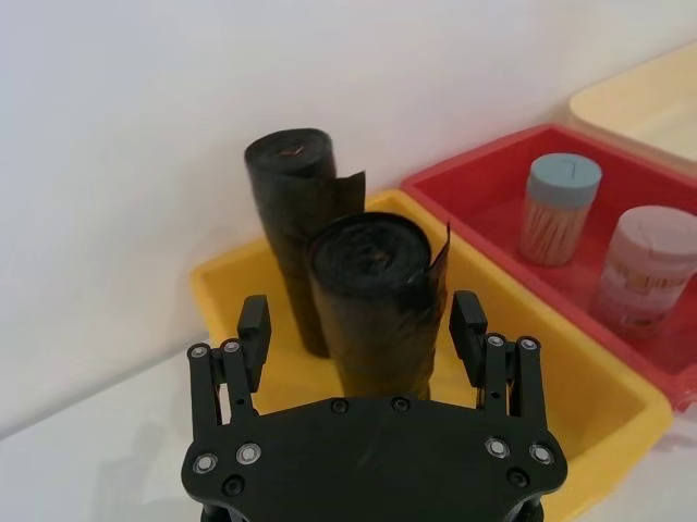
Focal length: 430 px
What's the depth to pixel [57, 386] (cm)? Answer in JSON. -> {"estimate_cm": 30.7}
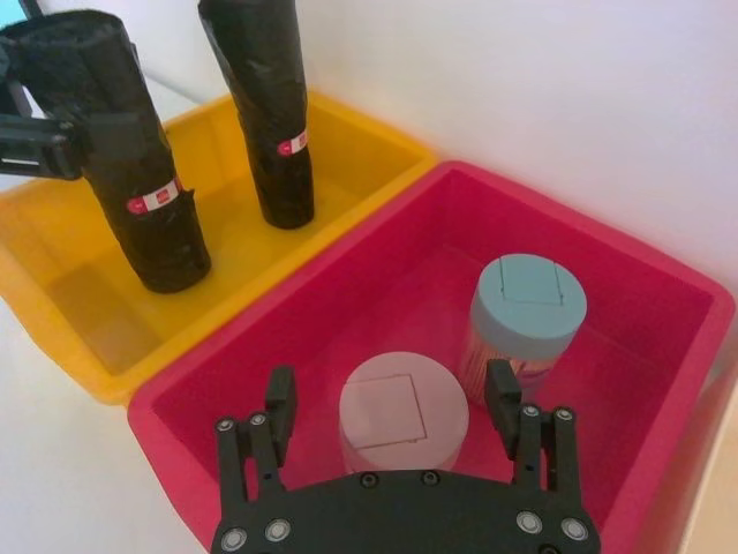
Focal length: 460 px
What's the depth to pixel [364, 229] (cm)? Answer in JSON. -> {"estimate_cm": 25.5}
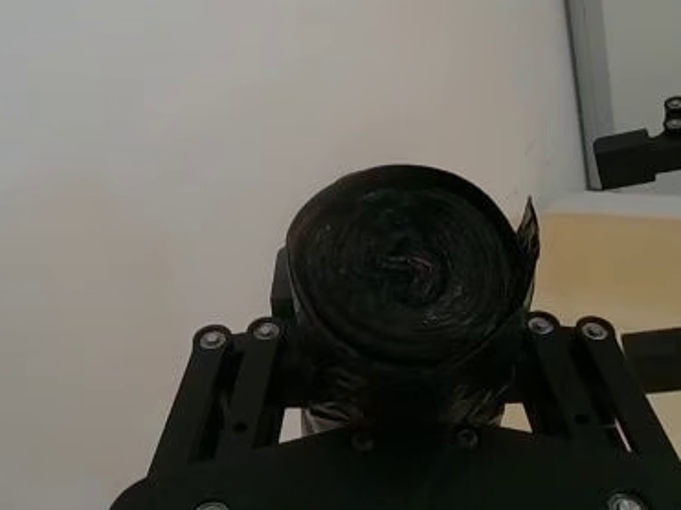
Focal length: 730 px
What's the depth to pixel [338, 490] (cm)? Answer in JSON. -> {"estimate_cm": 11.6}
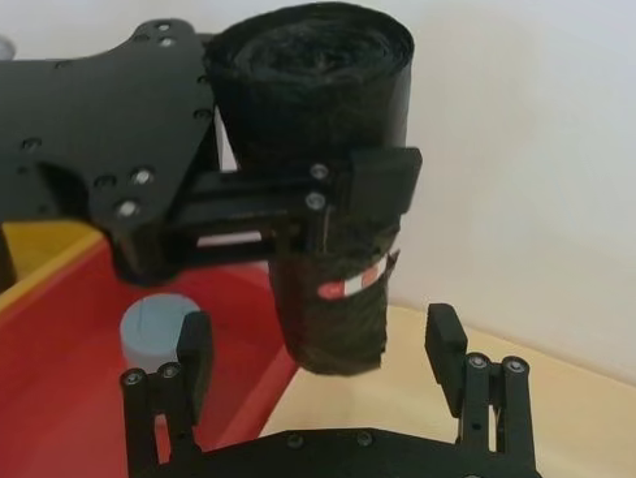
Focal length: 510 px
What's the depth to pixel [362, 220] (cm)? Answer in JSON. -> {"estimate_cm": 13.6}
